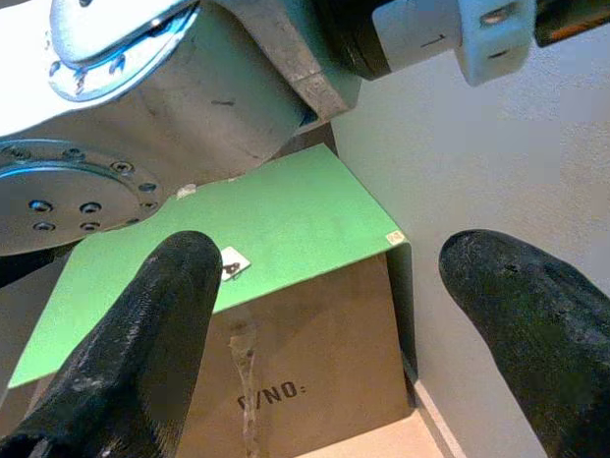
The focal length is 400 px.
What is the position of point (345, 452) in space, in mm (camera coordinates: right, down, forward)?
(85, 473, 843)

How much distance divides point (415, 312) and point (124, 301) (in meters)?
0.65

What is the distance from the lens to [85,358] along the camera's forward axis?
61 mm

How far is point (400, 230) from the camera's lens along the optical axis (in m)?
0.60

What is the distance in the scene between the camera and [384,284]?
2.025 ft

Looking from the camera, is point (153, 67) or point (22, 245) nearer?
point (153, 67)

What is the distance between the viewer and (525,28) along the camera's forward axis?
0.244 feet

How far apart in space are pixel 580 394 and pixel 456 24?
68 millimetres

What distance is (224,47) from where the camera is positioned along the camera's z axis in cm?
7.5

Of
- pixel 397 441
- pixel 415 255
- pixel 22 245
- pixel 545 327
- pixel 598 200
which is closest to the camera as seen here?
pixel 545 327

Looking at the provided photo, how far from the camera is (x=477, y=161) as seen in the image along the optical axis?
0.35m

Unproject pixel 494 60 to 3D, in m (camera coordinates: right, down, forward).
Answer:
(0.040, -0.035, 0.082)

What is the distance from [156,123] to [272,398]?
0.72 metres

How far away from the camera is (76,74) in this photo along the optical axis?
0.268 feet

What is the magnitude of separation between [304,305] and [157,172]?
0.52 metres

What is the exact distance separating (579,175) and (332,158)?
0.64m

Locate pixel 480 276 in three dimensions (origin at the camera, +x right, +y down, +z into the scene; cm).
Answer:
(3.9, 1.0, 8.7)

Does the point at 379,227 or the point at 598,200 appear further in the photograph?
the point at 379,227

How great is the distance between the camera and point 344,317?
0.64m

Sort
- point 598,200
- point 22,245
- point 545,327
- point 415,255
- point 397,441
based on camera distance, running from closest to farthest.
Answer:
1. point 545,327
2. point 22,245
3. point 598,200
4. point 415,255
5. point 397,441

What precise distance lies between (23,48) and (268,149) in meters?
0.06

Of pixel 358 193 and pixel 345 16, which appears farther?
pixel 358 193

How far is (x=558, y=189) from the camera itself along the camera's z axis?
0.27 metres
